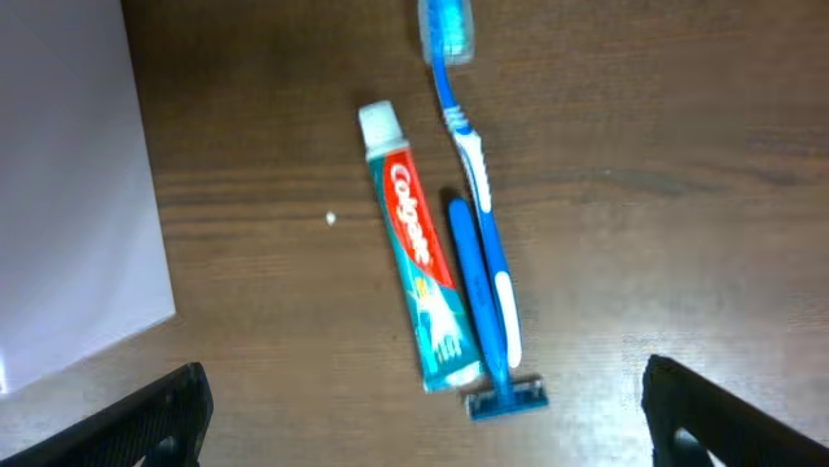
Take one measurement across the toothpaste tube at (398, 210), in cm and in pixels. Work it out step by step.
Physical span: about 14.5 cm
Edges: (364, 106), (457, 387)
Apparent span = sqrt((457 - 364)^2 + (387 - 106)^2) = 296 px
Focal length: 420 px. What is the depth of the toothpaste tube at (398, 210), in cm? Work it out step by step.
Distance = focal length * physical span / apparent span = 420 * 14.5 / 296 = 20.6 cm
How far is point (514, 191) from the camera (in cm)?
21.0
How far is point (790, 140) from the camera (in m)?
0.196
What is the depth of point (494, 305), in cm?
20.9
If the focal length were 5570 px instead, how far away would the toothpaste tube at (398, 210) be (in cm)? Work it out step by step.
Distance = focal length * physical span / apparent span = 5570 * 14.5 / 296 = 272.9 cm
